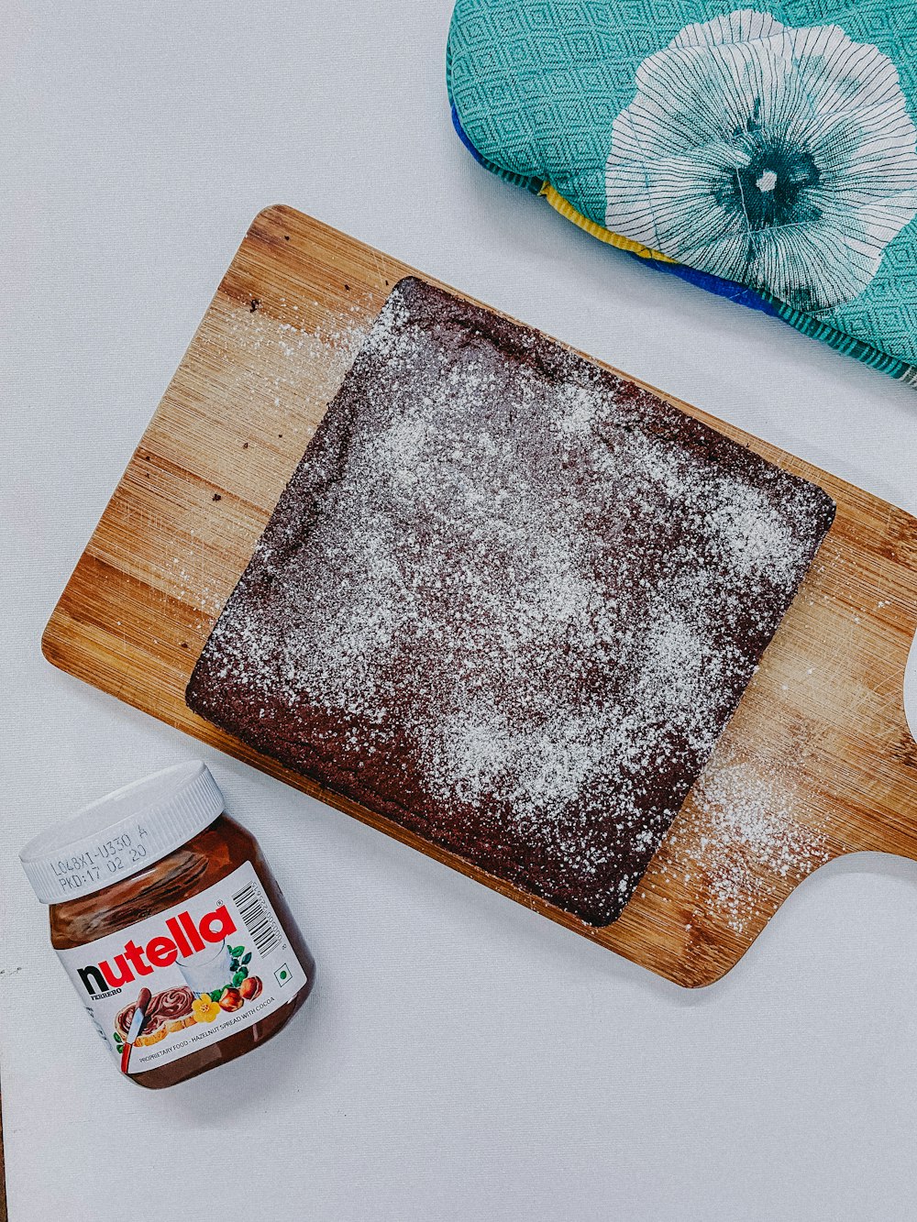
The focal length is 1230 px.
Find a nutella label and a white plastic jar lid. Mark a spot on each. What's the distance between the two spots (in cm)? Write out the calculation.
Nutella label: pixel (187, 974), depth ≈ 43.6 cm
White plastic jar lid: pixel (123, 833), depth ≈ 42.6 cm
Offset in the image plane ≈ 5.5 cm
Depth offset = 43.6 - 42.6 = 1.0 cm
Distance = √(offset in the image plane² + depth offset²) = √(5.5² + 1.0²) = 5.6 cm
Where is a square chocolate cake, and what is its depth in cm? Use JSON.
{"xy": [510, 601], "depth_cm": 44.2}
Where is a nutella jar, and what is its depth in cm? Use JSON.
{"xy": [169, 925], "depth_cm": 43.3}
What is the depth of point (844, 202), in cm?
46.5
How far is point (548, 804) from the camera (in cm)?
44.0
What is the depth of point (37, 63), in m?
0.500
